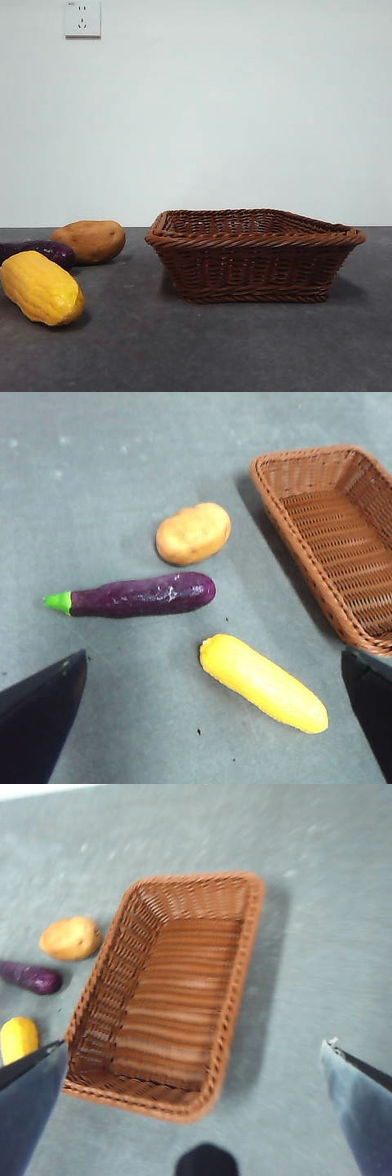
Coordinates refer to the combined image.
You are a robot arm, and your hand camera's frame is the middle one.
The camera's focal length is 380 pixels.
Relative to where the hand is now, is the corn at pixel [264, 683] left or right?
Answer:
right
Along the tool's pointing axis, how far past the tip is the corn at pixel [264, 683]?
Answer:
0.174 m
